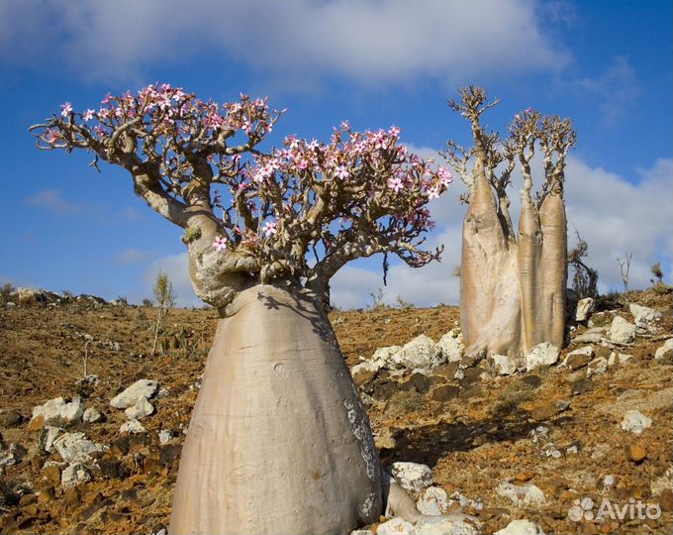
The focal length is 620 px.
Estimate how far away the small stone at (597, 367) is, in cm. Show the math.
Edges: (587, 367), (607, 367)
Real size ≈ 28.6 cm
Apparent size = 607 - 587 = 20 px
Depth = focal length * real size / apparent size = 620 * 28.6 / 20 = 886.6 cm
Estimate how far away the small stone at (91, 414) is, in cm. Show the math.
Edges: (82, 416), (104, 416)
Real size ≈ 32.3 cm
Apparent size = 104 - 82 = 22 px
Depth = focal length * real size / apparent size = 620 * 32.3 / 22 = 910.3 cm
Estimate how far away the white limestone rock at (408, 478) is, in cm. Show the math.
Edges: (390, 473), (433, 479)
Real size ≈ 34.4 cm
Apparent size = sqrt((433 - 390)^2 + (479 - 473)^2) = 43 px
Depth = focal length * real size / apparent size = 620 * 34.4 / 43 = 496.0 cm
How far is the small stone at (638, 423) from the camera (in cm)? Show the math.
Edges: (625, 413), (648, 428)
Real size ≈ 25.5 cm
Apparent size = sqrt((648 - 625)^2 + (428 - 413)^2) = 27 px
Depth = focal length * real size / apparent size = 620 * 25.5 / 27 = 585.6 cm
